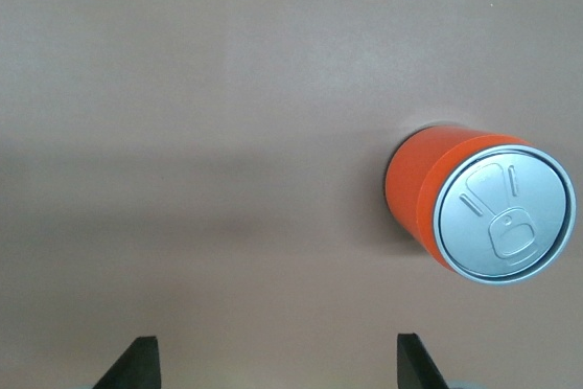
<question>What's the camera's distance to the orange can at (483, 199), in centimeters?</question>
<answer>Roughly 44.4 cm</answer>
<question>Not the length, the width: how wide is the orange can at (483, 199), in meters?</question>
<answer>Roughly 0.165 m</answer>
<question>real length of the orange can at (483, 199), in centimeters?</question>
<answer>Roughly 25.2 cm</answer>
